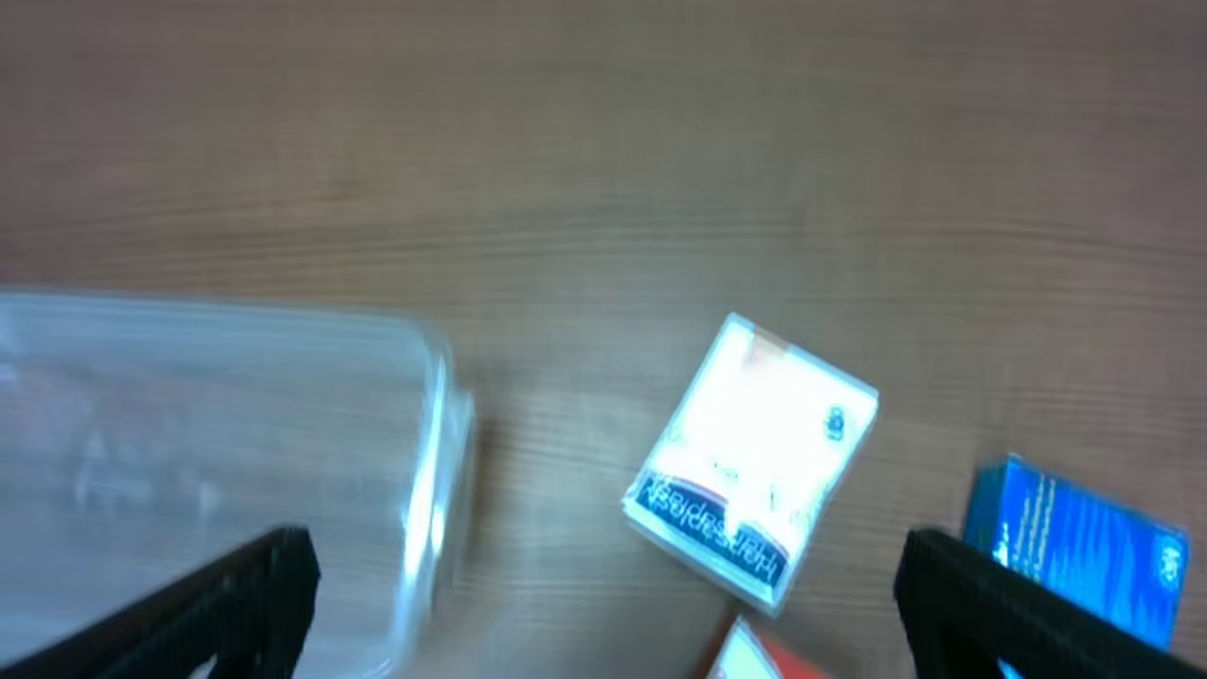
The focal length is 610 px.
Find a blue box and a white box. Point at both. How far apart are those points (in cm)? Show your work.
Blue box: pixel (1075, 555), depth: about 27.2 cm
White box: pixel (755, 463), depth: about 28.1 cm
Offset in the image plane: about 14.7 cm
Depth offset = 28.1 - 27.2 = 0.9 cm
Straight-line distance = sqrt(offset in the image plane^2 + depth offset^2) = sqrt(14.7^2 + 0.9^2) = 14.7 cm
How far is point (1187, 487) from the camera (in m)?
0.306
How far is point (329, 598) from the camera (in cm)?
30.7
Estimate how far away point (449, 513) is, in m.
0.318
